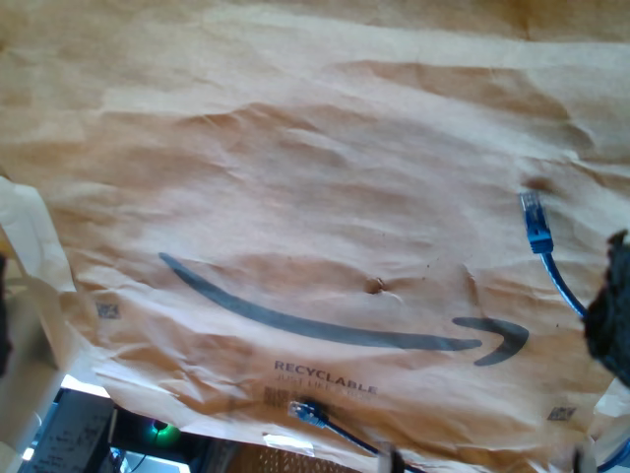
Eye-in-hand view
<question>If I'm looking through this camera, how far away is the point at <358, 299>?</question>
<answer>17in</answer>
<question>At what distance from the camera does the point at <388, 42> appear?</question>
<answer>10in</answer>
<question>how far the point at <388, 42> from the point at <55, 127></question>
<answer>8in</answer>
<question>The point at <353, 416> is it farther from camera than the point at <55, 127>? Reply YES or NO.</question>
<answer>YES</answer>
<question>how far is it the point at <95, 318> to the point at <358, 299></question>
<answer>9in</answer>
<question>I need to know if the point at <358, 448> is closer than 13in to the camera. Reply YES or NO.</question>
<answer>NO</answer>
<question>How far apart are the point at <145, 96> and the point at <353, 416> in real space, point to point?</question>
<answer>14in</answer>
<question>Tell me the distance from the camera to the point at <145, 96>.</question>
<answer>12in</answer>
